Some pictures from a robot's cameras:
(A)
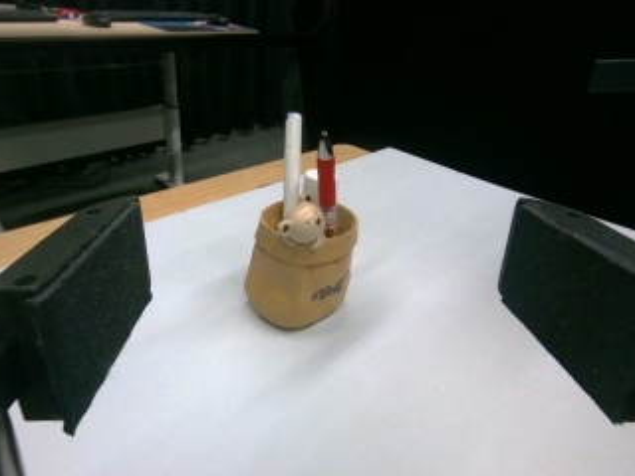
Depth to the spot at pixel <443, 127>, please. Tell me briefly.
About 47.3 inches.

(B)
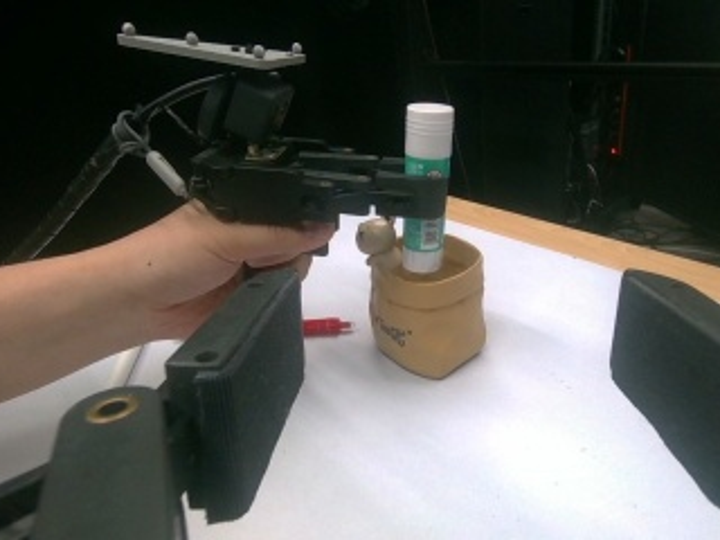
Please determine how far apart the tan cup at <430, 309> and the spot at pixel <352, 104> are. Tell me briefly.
Somewhere around 50.4 inches.

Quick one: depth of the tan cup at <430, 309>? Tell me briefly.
Roughly 12.0 inches.

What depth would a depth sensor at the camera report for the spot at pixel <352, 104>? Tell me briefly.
Approximately 57.9 inches.

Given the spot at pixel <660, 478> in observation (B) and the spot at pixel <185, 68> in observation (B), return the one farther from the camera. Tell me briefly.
The spot at pixel <185, 68> in observation (B) is farther.

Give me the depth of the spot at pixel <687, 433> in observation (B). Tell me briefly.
It's roughly 3.0 inches from the lens.

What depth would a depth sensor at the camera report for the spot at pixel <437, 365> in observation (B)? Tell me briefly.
Depth: 12.7 inches.

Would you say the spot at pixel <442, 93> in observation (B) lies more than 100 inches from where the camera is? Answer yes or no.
no

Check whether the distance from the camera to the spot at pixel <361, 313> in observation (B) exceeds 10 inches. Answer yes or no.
yes

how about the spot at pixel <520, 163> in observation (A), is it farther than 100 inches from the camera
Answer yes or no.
no

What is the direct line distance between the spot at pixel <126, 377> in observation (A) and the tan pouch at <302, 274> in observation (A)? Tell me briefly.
Estimated: 5.3 inches.

